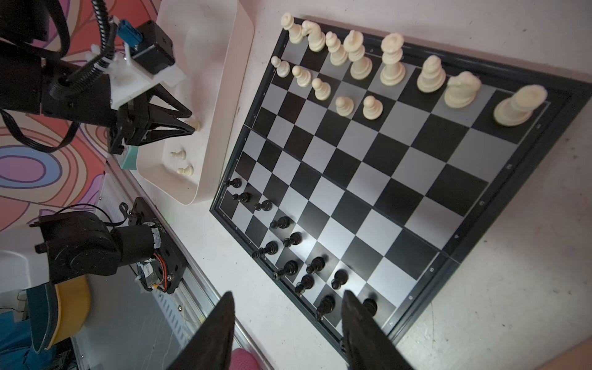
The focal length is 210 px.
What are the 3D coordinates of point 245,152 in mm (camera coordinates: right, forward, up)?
(-52, 264, 38)

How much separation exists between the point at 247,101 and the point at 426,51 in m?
0.21

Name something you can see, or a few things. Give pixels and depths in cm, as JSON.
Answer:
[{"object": "board", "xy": [384, 179], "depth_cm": 17.8}]

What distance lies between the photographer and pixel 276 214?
23.6 centimetres

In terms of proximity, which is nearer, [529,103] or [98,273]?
[529,103]

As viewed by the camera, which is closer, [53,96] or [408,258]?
[408,258]

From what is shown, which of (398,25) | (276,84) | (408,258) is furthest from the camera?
(276,84)

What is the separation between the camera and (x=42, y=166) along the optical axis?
46.9cm

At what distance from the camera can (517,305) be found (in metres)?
0.15

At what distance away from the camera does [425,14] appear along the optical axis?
0.603 ft

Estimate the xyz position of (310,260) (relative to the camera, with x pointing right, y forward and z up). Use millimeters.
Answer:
(25, 212, -72)

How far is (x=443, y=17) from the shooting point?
0.18 metres

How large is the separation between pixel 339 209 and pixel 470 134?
0.11 meters

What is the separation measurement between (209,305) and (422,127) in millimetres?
350

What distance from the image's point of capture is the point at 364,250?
0.604 ft

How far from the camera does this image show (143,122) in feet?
0.82

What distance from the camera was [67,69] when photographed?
0.700ft

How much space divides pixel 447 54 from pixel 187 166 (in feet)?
1.18
